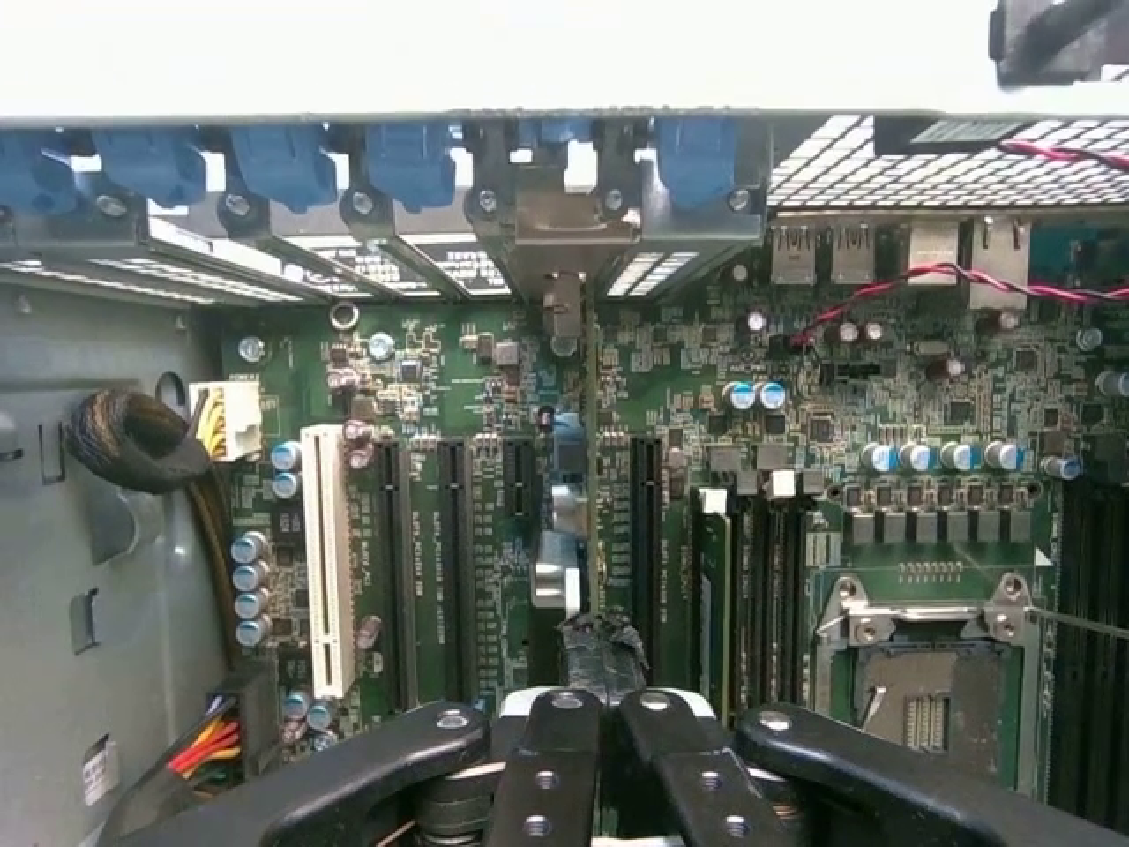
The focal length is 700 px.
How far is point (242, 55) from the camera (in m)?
0.071
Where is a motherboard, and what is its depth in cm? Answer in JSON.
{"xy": [808, 498], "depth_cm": 21.5}
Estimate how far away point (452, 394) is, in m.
0.225
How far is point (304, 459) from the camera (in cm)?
21.3
